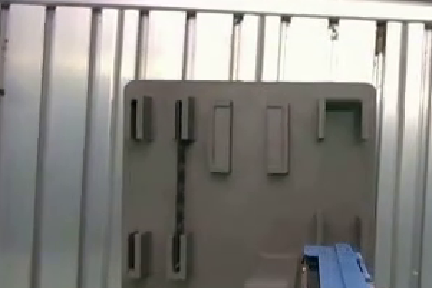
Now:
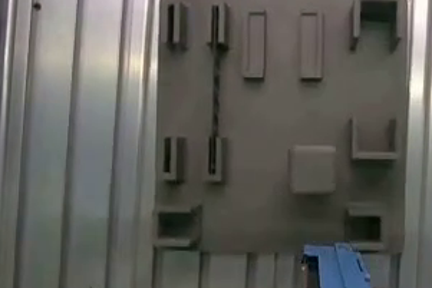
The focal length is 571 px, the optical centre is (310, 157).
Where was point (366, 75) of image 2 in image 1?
[334, 167]
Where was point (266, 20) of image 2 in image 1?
[232, 113]
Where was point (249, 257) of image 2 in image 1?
out of view
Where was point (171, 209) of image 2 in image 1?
out of view
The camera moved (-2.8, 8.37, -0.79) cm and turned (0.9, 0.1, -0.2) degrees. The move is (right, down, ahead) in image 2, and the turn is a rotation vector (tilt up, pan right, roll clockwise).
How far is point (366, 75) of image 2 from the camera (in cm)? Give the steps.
Match in image 1: (334, 167)
Lens distortion: small
Without the rotation = (334, 167) rotated by (-0.9, -0.1, 0.2) degrees = (333, 176)
Shift in y = 176 − 75 = 101 px
Pixels from centre = 176 − 157 = 19 px
Depth = (focal length × move down − pixels from centre × move ahead) ÷ shift = (571 × 8.37 − 19 × (-0.79)) ÷ 101 = (4779.27 − (-15.01)) ÷ 101 = 4794.28 ÷ 101 = 47.5 cm
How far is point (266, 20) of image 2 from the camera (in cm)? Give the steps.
Match in image 1: (232, 113)
Lens distortion: small
Without the rotation = (232, 113) rotated by (-0.9, -0.1, 0.2) degrees = (231, 122)
Shift in y = 122 − 20 = 102 px
Pixels from centre = 122 − 157 = -35 px
Depth = (focal length × move down − pixels from centre × move ahead) ÷ shift = (571 × 8.37 − (-35) × (-0.79)) ÷ 102 = (4779.27 − 27.65) ÷ 102 = 4751.62 ÷ 102 = 46.6 cm
